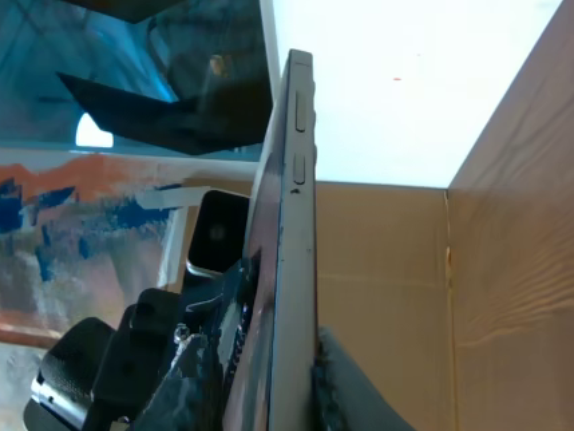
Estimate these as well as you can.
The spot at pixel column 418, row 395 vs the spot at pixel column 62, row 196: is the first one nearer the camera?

yes

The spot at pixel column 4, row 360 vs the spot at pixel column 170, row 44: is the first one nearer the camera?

no

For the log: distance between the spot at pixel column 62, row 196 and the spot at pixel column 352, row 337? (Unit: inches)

29.5 inches

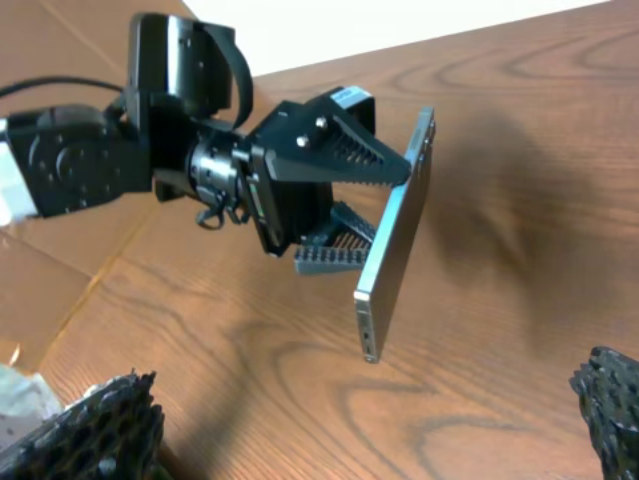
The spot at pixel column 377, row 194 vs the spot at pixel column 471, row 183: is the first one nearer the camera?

no

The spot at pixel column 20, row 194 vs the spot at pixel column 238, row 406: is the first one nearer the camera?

yes

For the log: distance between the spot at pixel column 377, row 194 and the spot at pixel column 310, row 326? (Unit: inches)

7.6 inches

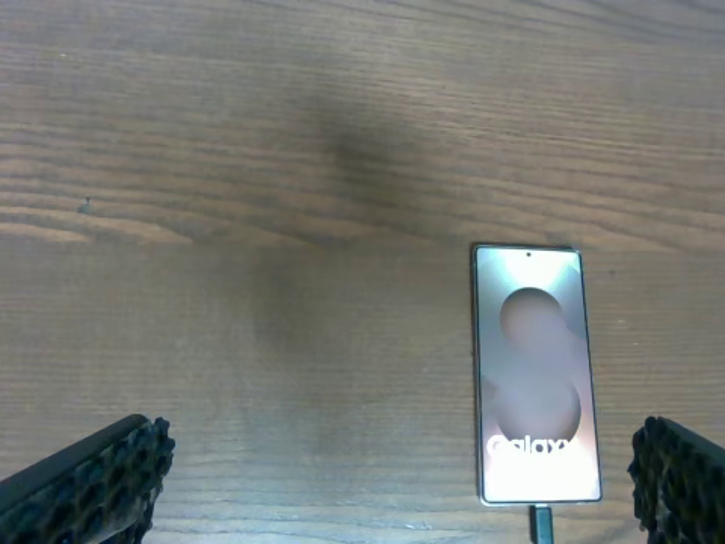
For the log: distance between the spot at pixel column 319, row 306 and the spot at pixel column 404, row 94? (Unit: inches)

6.8 inches

